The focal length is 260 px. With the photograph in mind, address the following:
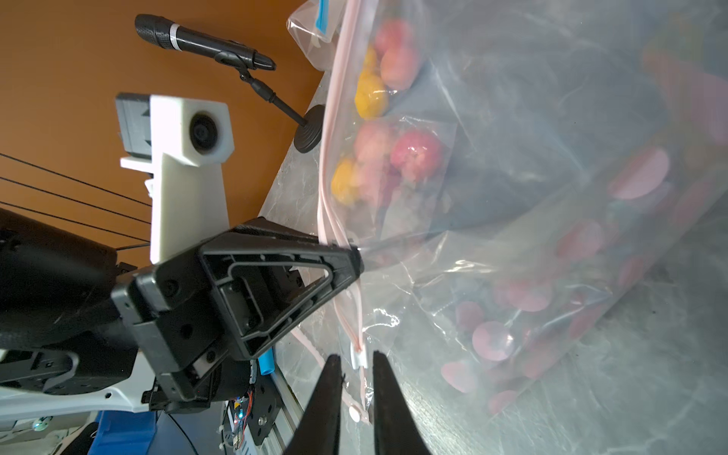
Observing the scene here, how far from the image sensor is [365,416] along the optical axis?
0.912ft

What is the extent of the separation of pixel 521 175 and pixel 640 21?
160mm

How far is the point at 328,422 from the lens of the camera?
0.211ft

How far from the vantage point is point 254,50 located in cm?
45.7

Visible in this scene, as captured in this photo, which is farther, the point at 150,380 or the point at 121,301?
the point at 150,380

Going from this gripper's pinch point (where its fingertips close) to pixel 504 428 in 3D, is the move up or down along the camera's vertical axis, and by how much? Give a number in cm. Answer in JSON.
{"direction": "down", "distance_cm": 10.3}

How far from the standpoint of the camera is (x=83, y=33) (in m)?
0.437

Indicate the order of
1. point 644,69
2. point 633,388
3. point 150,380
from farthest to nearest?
1. point 150,380
2. point 644,69
3. point 633,388

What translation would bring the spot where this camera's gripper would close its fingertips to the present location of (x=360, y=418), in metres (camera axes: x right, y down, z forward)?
(0.004, 0.151, 0.187)

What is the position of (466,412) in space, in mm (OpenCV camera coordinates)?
(97, 156, 224)

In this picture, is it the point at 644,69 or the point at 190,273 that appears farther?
the point at 644,69

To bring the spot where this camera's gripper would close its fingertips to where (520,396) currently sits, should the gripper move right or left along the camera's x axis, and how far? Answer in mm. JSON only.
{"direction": "right", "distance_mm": 131}

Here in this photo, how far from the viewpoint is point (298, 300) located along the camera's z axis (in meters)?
0.142

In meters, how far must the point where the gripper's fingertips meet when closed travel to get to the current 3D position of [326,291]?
0.047

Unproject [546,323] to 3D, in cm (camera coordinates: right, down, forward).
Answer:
(15.5, 7.7, 20.7)

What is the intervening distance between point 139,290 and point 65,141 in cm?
55.9

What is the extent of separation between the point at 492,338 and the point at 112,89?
707 millimetres

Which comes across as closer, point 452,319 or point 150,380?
point 452,319

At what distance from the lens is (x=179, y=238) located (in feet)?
0.464

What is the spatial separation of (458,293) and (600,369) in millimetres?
110

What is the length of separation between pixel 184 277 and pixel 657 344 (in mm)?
289

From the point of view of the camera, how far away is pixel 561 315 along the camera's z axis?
203 mm

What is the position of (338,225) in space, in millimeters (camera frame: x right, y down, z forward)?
(-9, 1, 131)

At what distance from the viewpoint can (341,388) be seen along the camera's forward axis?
0.273 ft

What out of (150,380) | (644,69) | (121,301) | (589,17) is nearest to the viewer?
(121,301)

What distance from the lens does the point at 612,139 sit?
219 mm

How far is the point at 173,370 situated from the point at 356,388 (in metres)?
0.230
